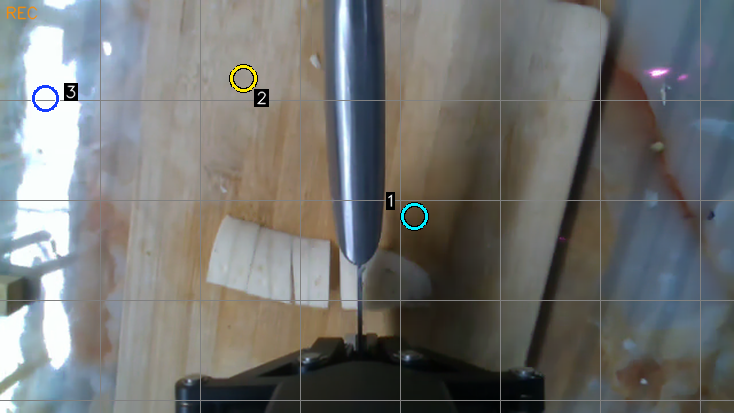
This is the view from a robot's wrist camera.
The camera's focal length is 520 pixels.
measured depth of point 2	272 millimeters
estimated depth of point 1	286 millimeters
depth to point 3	292 millimeters
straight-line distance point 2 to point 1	117 millimeters
